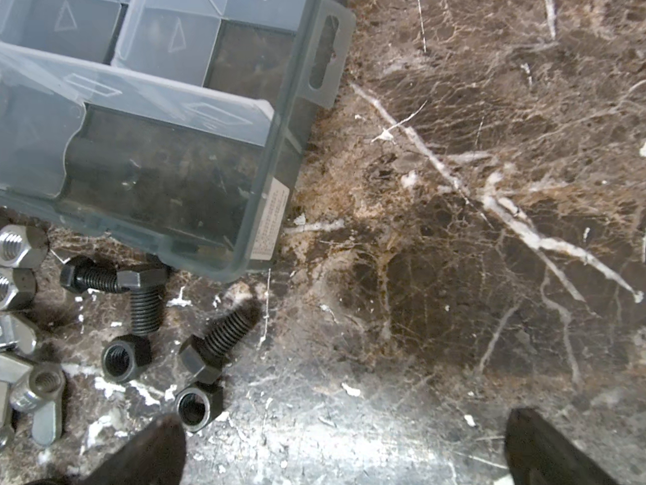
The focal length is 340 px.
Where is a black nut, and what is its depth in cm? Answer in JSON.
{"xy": [126, 355], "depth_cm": 19.0}
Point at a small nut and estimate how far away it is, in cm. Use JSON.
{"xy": [199, 401], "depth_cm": 18.0}
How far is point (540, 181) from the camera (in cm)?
16.6
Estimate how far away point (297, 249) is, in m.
0.182
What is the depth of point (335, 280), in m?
0.177
